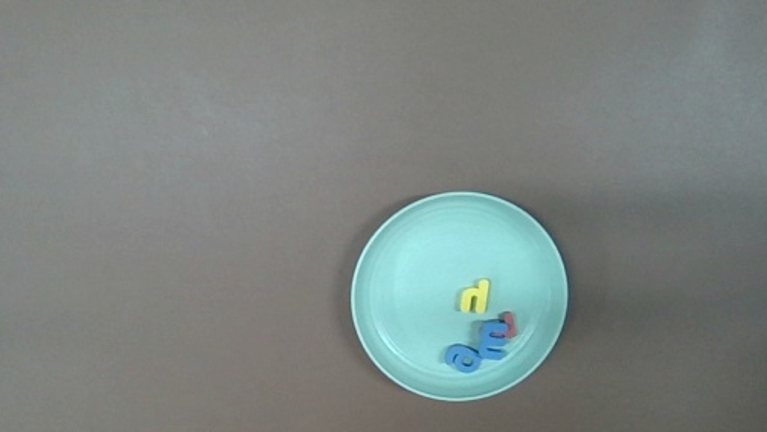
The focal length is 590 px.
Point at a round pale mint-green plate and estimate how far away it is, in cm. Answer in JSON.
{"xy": [452, 240], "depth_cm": 56.2}
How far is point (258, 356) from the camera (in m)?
0.601
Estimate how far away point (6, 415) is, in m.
0.630
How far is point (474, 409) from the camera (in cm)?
60.1
